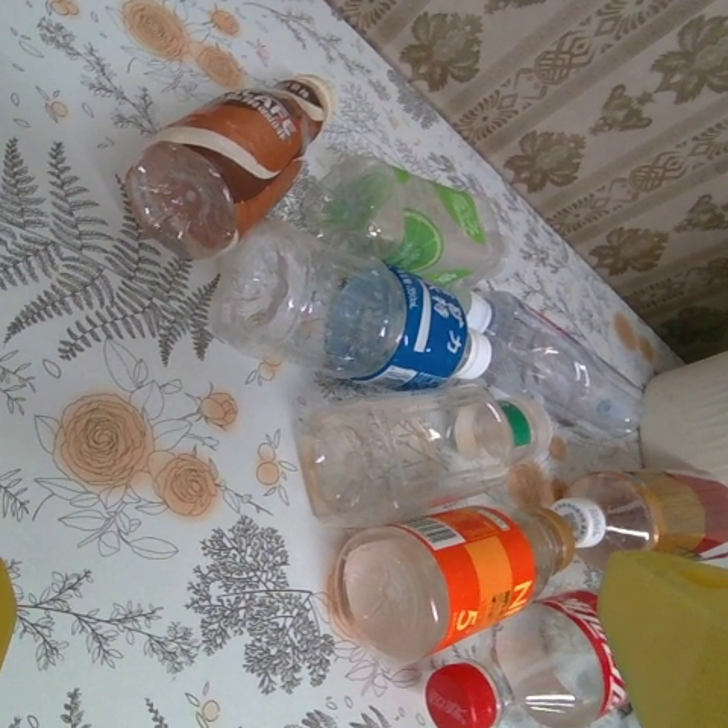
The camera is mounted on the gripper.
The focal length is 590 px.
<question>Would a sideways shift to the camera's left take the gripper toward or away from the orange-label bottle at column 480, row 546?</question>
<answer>away from</answer>
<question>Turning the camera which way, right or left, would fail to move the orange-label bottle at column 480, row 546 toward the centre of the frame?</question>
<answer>left</answer>
